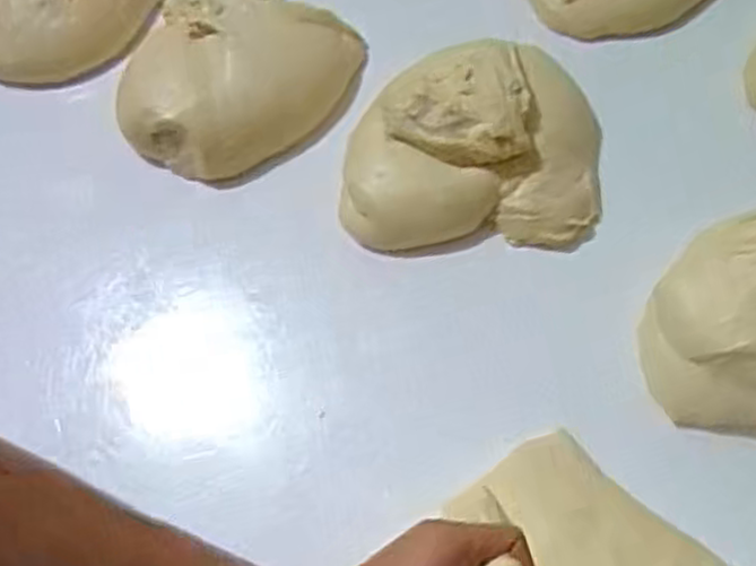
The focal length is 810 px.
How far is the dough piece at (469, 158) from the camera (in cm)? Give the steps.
Endpoints: (345, 150), (600, 148)
True size: about 20.8 cm
Size in pixels = sqrt((600 - 345)^2 + (150 - 148)^2) = 255 px
Distance = focal length * true size / size in pixels = 810 * 20.8 / 255 = 66.1 cm
